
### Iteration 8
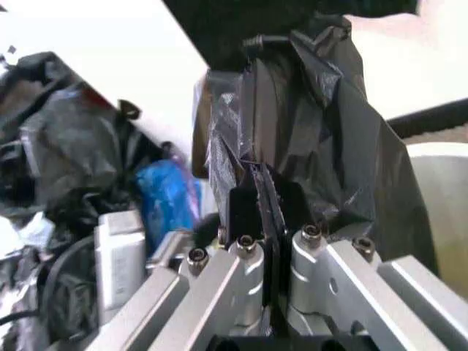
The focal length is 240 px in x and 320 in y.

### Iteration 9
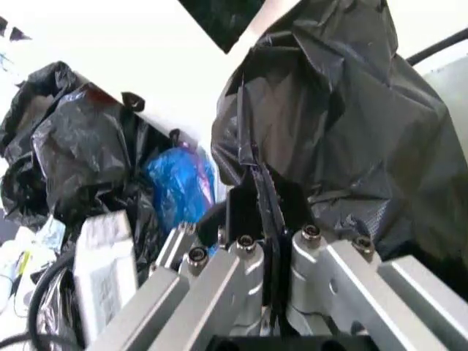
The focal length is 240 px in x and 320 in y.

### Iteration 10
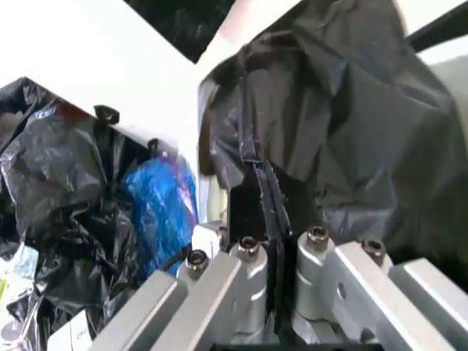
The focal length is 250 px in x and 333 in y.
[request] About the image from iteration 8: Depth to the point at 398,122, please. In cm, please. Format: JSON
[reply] {"result_cm": 49.4}

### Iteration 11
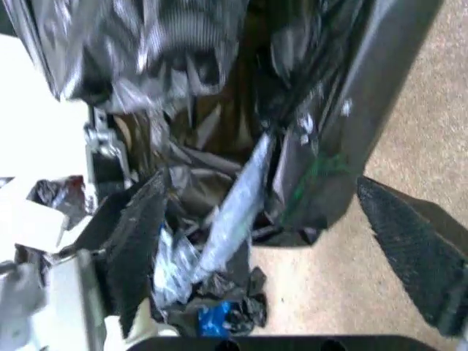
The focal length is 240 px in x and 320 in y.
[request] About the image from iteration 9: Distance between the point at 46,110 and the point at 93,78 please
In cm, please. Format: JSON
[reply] {"result_cm": 34.0}
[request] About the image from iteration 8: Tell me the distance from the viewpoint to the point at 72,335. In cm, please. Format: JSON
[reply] {"result_cm": 56.2}
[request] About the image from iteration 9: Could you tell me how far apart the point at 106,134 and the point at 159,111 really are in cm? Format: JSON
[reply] {"result_cm": 14.5}
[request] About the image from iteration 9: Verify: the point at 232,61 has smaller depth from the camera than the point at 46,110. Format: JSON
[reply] {"result": true}
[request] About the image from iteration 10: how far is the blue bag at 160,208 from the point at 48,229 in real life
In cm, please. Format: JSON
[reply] {"result_cm": 23.4}
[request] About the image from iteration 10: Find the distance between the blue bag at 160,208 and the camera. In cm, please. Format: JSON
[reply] {"result_cm": 61.8}
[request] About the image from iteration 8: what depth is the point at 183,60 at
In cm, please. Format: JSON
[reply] {"result_cm": 50.3}
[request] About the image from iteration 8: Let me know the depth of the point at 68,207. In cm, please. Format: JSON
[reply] {"result_cm": 53.5}
